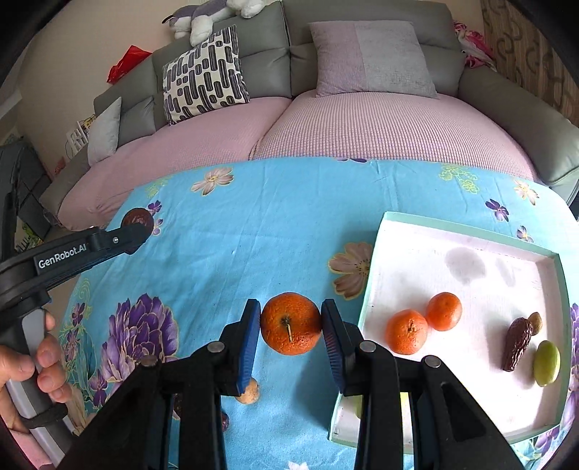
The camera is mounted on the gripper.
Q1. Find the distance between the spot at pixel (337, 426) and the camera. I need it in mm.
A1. 141 mm

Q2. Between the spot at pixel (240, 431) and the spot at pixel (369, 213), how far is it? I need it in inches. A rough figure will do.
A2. 11 in

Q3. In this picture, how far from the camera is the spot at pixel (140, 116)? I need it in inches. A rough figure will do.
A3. 35 in

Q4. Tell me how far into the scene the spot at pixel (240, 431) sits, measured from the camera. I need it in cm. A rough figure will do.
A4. 15 cm

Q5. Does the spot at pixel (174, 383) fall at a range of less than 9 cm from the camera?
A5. yes

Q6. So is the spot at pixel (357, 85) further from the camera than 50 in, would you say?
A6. no

